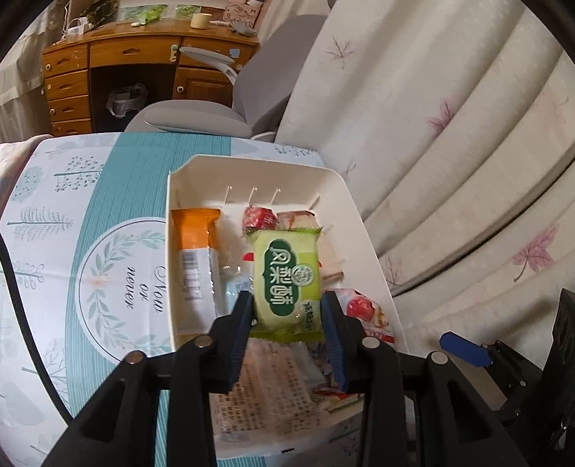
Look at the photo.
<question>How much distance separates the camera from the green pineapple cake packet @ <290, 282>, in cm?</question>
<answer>12.3 centimeters</answer>
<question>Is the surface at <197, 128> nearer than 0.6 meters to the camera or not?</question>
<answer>yes</answer>
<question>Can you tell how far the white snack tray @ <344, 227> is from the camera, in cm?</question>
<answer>33.6 centimeters</answer>
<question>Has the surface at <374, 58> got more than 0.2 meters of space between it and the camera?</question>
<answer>yes</answer>
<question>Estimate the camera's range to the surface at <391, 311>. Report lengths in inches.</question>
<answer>9.9 inches</answer>
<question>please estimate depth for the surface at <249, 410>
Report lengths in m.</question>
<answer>0.128 meters</answer>
